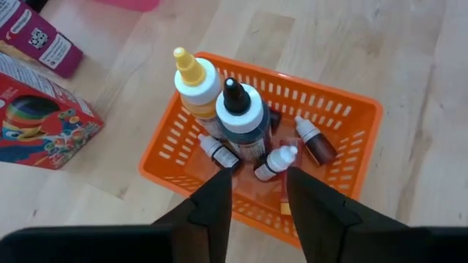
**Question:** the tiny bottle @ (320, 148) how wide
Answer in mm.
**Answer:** 17

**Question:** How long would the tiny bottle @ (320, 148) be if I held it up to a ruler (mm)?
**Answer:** 47

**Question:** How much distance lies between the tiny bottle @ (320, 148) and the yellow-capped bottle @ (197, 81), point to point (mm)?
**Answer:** 119

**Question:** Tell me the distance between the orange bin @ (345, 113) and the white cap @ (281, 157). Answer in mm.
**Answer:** 65

